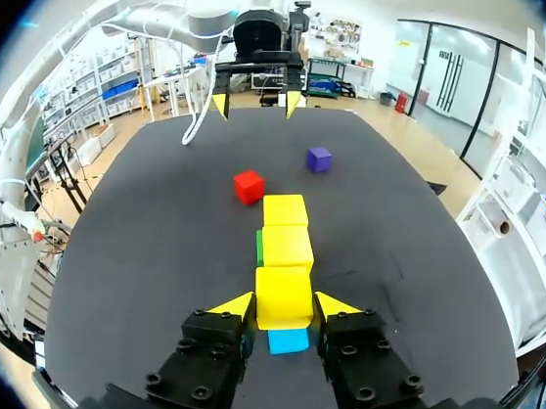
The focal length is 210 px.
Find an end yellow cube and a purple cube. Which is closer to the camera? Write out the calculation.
End yellow cube: pixel (284, 295), depth ≈ 10.2 cm
Purple cube: pixel (319, 159), depth ≈ 31.7 cm
Compare the depths: 10.2 < 31.7
Closer: end yellow cube
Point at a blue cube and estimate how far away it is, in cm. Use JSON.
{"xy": [287, 341], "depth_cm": 13.7}
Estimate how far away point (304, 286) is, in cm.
10.5
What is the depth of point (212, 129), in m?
0.427
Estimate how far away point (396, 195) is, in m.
0.316
